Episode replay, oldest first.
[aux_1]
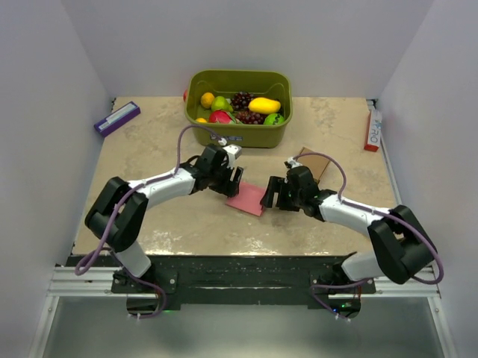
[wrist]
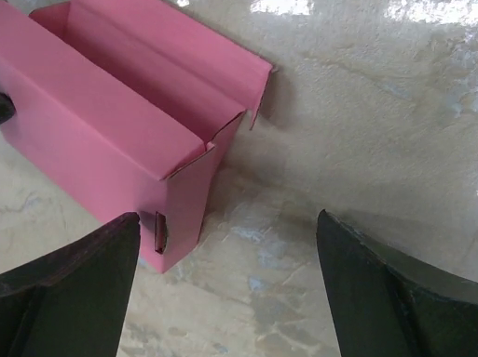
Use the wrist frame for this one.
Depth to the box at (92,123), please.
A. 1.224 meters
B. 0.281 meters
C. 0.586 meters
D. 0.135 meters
D
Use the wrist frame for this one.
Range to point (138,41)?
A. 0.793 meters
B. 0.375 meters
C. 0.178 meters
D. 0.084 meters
C
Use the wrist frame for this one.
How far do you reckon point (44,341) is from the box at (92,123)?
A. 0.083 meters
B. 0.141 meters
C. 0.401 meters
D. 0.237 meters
A
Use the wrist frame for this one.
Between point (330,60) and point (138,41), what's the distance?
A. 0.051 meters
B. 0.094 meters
B
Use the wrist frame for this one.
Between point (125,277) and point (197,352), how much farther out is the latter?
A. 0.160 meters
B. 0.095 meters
B
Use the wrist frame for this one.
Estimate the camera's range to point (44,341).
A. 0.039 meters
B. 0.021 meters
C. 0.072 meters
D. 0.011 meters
C
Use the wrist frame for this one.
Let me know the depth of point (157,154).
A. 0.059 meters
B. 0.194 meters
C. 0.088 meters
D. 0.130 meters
D
